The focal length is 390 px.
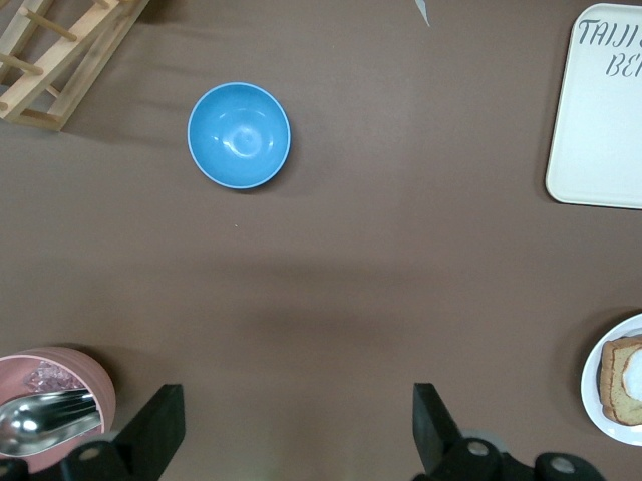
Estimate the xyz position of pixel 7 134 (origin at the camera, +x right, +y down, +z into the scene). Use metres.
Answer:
(-0.455, -0.158, 0.554)

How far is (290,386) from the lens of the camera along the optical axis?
616 mm

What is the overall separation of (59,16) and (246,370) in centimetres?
57.0

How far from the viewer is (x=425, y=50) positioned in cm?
52.9

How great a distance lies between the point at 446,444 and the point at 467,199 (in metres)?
0.50

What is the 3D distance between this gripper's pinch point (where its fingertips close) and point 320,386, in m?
0.48

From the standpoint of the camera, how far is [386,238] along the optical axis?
0.57m

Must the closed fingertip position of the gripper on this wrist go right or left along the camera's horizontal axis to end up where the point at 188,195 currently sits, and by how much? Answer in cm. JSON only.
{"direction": "left", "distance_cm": 18.9}

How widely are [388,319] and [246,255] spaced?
23.7 cm

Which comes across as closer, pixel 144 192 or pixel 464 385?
pixel 144 192

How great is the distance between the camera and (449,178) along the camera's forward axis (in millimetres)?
560

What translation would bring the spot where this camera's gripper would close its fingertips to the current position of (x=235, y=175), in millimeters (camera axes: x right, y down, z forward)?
(-113, -158, 373)

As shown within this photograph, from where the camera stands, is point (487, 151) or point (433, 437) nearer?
point (433, 437)

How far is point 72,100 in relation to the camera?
53.2 centimetres

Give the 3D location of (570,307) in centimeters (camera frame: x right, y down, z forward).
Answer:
(37.7, 9.5, 59.0)

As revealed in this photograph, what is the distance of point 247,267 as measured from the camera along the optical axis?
1.917ft

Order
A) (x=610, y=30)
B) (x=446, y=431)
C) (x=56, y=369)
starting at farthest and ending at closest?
(x=56, y=369)
(x=610, y=30)
(x=446, y=431)

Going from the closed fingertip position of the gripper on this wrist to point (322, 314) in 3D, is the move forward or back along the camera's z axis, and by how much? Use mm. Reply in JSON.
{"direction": "forward", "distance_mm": 431}

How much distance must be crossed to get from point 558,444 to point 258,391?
496 mm

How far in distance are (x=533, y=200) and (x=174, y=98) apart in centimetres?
53.5

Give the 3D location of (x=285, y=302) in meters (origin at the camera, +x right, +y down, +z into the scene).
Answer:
(-0.059, 0.087, 0.593)

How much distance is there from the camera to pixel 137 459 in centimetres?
11.5

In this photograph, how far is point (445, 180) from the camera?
560mm

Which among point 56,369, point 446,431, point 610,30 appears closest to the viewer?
point 446,431

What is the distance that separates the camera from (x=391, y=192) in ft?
1.85

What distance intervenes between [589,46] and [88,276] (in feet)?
2.59

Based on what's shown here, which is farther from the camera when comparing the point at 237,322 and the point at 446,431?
the point at 237,322
